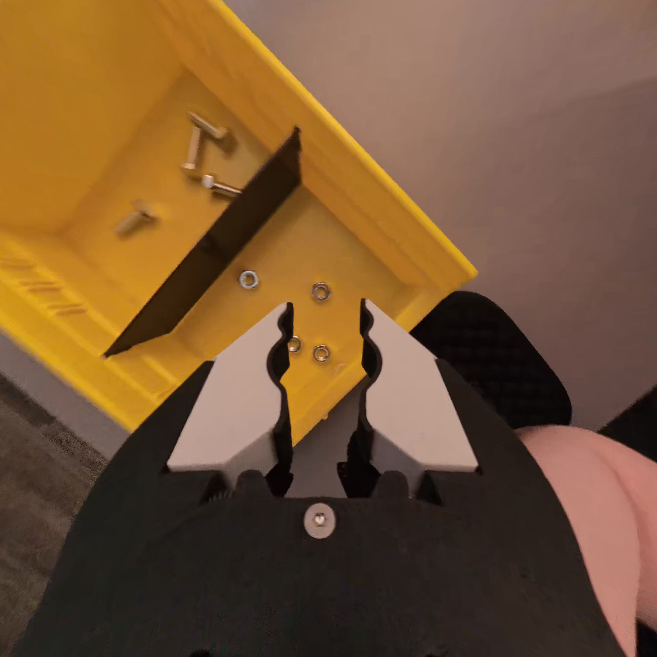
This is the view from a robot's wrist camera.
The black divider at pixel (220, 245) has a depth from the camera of 204mm.
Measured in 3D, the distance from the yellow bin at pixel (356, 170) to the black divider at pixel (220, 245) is 110mm.
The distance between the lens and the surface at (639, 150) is 238mm.
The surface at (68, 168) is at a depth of 217mm.
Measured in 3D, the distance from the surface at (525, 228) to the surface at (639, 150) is 111mm.
